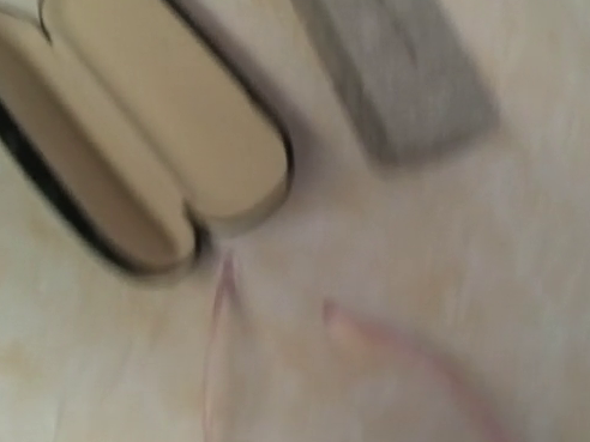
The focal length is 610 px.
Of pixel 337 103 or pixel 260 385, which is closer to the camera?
pixel 260 385

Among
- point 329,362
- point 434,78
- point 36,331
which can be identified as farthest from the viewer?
point 434,78

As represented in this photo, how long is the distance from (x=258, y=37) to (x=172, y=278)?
0.138 m

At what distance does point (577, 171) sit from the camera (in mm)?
340

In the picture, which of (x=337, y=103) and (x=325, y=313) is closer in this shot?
(x=325, y=313)

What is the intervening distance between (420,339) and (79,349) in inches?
6.03

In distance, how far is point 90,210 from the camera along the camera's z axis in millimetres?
228

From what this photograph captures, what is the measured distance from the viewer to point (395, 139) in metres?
0.281

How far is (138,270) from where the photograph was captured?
22.4cm

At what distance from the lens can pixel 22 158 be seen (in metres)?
0.225

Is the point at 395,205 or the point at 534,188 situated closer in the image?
the point at 395,205

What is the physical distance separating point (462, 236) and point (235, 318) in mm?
123

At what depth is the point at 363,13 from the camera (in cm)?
29.7

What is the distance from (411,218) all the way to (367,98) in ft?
0.211

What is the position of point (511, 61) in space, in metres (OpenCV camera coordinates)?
(0.134, -0.098, 0.357)

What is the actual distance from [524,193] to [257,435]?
0.193 m

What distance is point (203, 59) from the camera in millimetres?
263

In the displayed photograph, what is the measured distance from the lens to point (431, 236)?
0.992 ft

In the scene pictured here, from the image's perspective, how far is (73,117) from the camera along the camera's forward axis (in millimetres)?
263

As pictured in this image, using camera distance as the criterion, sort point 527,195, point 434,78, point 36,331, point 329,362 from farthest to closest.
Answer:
1. point 527,195
2. point 434,78
3. point 329,362
4. point 36,331

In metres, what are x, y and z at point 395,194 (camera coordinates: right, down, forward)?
(0.050, -0.013, 0.306)

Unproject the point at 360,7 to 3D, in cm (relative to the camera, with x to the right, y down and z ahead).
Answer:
(3.3, -10.8, 29.9)
